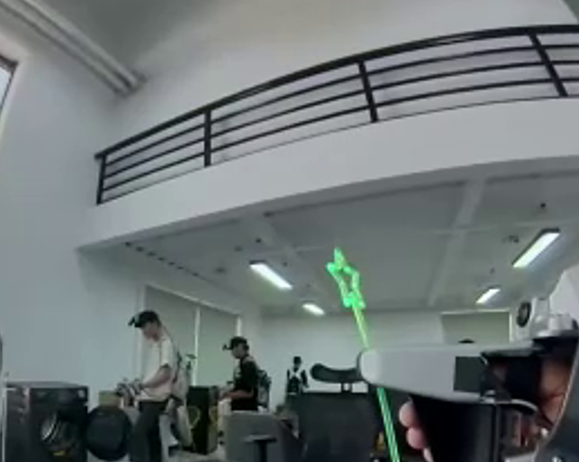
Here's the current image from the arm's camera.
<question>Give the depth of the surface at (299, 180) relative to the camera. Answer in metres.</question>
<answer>2.856 metres</answer>
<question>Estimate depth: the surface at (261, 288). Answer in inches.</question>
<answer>248.4 inches</answer>
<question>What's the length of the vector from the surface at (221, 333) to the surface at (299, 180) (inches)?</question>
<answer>177.6 inches</answer>
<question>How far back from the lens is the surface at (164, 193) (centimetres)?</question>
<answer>327.8 centimetres</answer>
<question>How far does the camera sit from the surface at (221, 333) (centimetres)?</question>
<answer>639.9 centimetres</answer>
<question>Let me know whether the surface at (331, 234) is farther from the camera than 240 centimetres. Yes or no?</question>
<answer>yes</answer>
